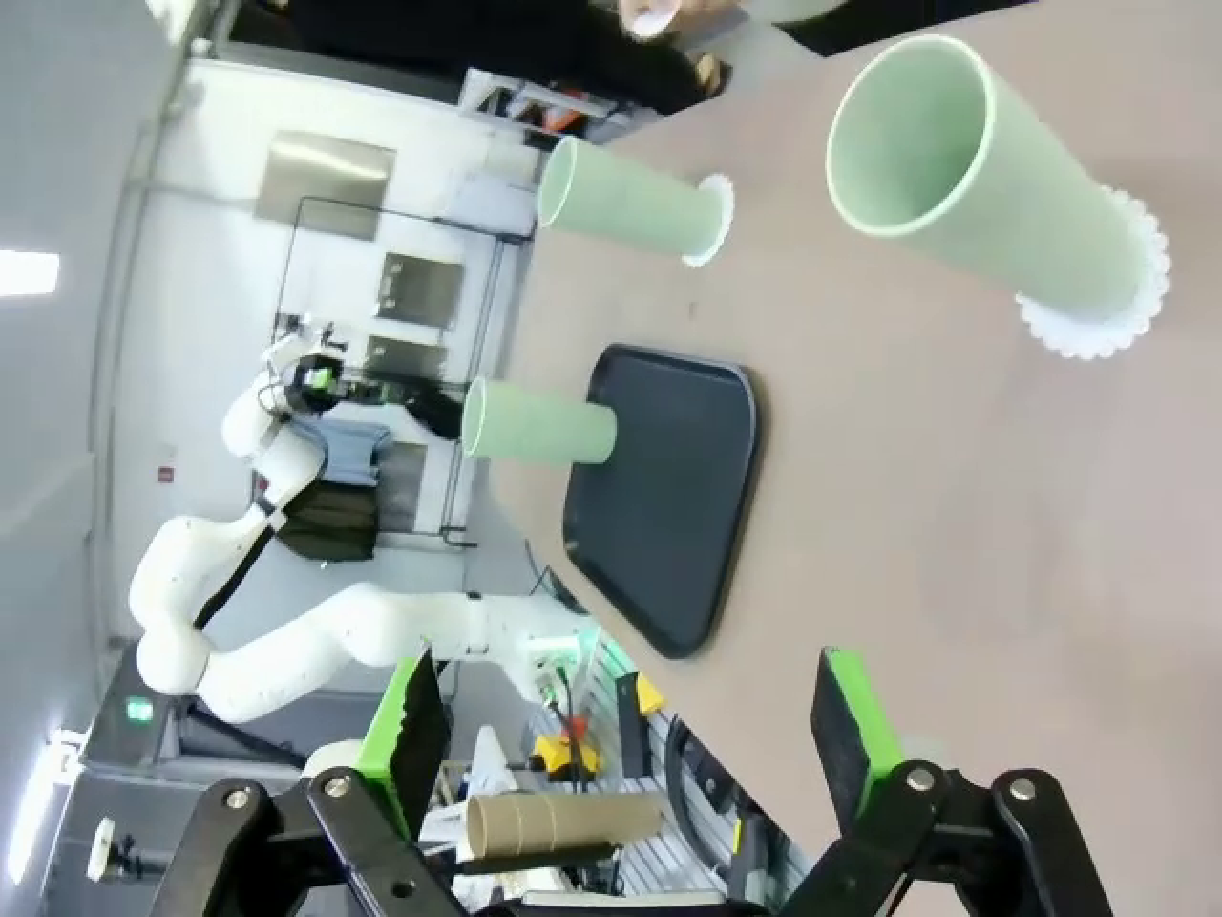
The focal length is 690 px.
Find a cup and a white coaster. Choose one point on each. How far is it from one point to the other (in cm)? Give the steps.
Cup: at (510, 421), depth: about 70.1 cm
White coaster: at (1079, 339), depth: about 29.6 cm
Offset in the image plane: about 34.6 cm
Depth offset = 70.1 - 29.6 = 40.5 cm
Straight-line distance = sqrt(offset in the image plane^2 + depth offset^2) = sqrt(34.6^2 + 40.5^2) = 53.3 cm
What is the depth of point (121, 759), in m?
3.184
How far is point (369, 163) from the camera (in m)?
3.749
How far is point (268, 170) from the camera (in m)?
3.496
